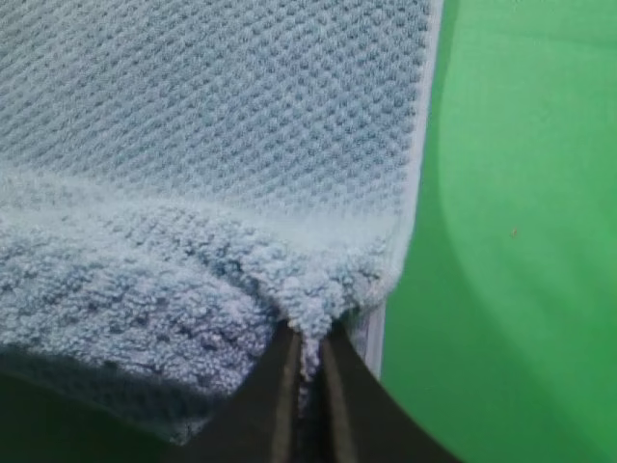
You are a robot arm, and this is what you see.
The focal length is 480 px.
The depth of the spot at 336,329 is 11.1 centimetres.
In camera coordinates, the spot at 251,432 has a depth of 7.3 centimetres.
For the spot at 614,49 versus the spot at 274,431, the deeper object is the spot at 614,49.
